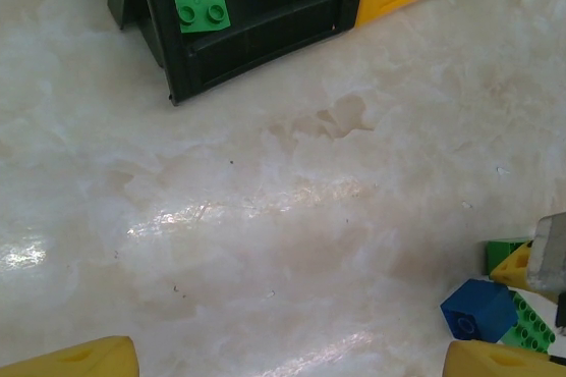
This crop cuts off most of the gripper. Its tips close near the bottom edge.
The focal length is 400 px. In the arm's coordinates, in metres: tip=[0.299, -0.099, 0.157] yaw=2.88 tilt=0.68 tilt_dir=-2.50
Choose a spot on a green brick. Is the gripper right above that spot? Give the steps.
Green brick: at (200, 1)
Where the gripper would land: (173, 288)
Error right in the image ≈ 0.004 m
Error up in the image ≈ 0.152 m
Image right, in the arm's axes = (cos(yaw), sin(yaw)) = (cos(2.88), sin(2.88)) = (-0.966, 0.259)
Image up, in the arm's axes = (-sin(yaw), cos(yaw)) = (-0.259, -0.966)
Move = error right * image right + error up * image up = 0.004 * (-0.966, 0.259) + 0.152 * (-0.259, -0.966) = (-0.043, -0.146) m
New position = tip + move = (0.299, -0.099) + (-0.043, -0.146) = (0.256, -0.245) m
Length of the move = sqrt((-0.043)^2 + (-0.146)^2) = 0.152 m
Lined up (within 0.02 m)? 0.152 >= 0.02, so no
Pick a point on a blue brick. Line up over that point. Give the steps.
Blue brick: at (480, 311)
Where the gripper would land: (173, 288)
Error right in the image ≈ 0.196 m
Error up in the image ≈ -0.020 m
Image right, in the arm's axes = (cos(yaw), sin(yaw)) = (cos(2.88), sin(2.88)) = (-0.966, 0.259)
Image up, in the arm's axes = (-sin(yaw), cos(yaw)) = (-0.259, -0.966)
Move = error right * image right + error up * image up = 0.196 * (-0.966, 0.259) + (-0.020) * (-0.259, -0.966) = (-0.184, 0.070) m
New position = tip + move = (0.299, -0.099) + (-0.184, 0.070) = (0.115, -0.029) m
Length of the move = sqrt((-0.184)^2 + 0.070^2) = 0.197 m
Lined up to begin with (within 0.02 m)? 0.197 >= 0.02, so no
